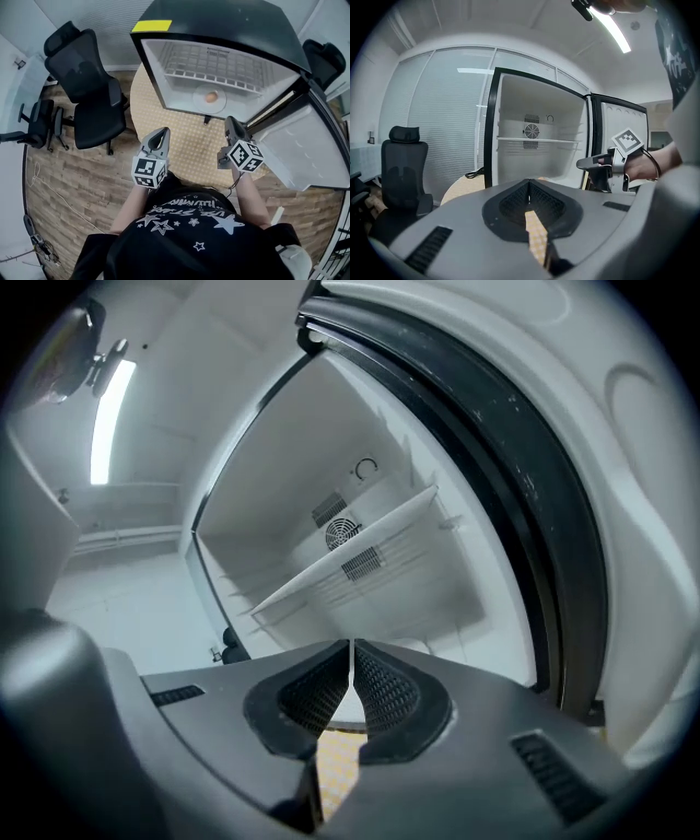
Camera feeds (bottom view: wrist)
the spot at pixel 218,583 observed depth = 260 millimetres
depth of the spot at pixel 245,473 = 217 millimetres
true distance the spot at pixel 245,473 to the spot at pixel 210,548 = 170 millimetres
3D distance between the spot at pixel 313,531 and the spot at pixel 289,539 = 80 millimetres
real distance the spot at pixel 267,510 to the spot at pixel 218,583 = 179 millimetres
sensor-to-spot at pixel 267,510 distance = 330 millimetres
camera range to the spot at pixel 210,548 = 272 millimetres
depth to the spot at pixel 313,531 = 393 millimetres
